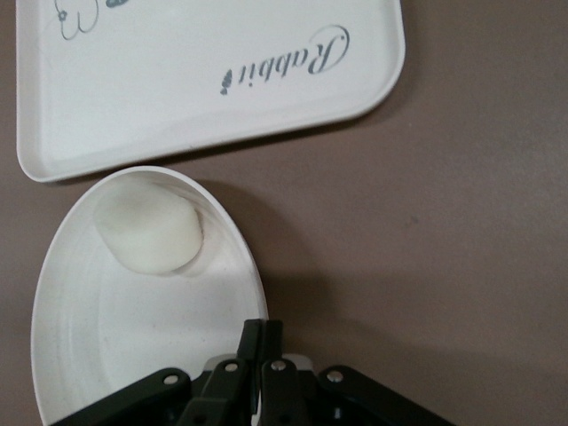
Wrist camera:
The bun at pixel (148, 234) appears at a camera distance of 189 mm.
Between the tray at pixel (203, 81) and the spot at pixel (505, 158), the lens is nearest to the spot at pixel (505, 158).
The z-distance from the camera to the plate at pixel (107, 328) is 227 mm.
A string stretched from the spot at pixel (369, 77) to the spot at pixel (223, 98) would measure 93 mm.
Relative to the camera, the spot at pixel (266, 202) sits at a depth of 209 mm.
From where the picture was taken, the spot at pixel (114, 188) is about 205 mm away.
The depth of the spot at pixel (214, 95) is 224 mm.
